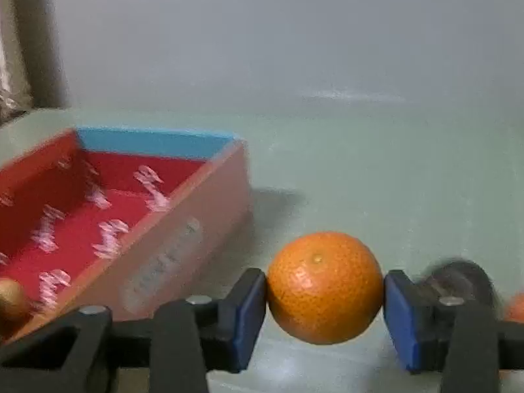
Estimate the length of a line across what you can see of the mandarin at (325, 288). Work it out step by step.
True size ~ 3.2 cm
Opposite edges: (325, 231), (325, 345)
Size in pixels = 345 - 231 = 114 px
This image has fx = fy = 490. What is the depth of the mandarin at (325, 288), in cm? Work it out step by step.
Distance from the camera = focal length * true size / size in pixels = 490 * 3.2 / 114 = 13.8 cm
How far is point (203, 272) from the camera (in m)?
0.291
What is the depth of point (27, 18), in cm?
70.1
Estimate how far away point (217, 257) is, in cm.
30.6
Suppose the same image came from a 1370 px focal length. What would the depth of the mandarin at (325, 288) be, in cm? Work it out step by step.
Distance from the camera = focal length * true size / size in pixels = 1370 * 3.2 / 114 = 38.5 cm
